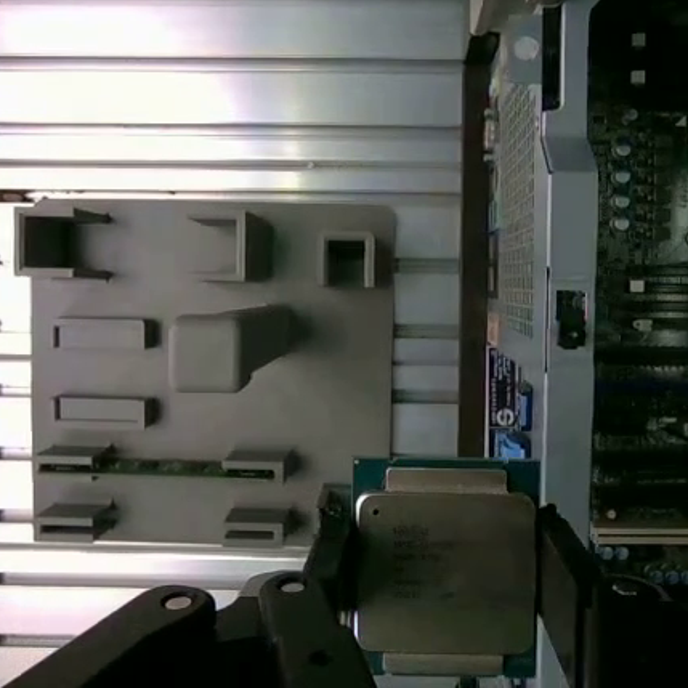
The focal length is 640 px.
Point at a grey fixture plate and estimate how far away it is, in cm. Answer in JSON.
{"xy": [199, 368], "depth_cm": 24.0}
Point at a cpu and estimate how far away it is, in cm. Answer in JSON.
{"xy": [446, 566], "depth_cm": 14.8}
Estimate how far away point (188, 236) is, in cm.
37.6
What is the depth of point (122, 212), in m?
0.377
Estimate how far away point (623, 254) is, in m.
0.360
